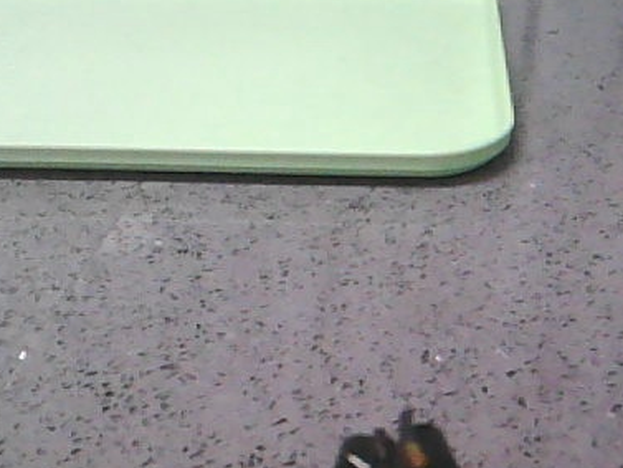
depth order the point at 556,262 vs the point at 142,392 - farther: the point at 556,262
the point at 483,265 z distance from camera: 25 centimeters
the point at 278,176 camera distance: 32 centimeters
the point at 124,33 compared to the point at 532,225, nearer: the point at 532,225
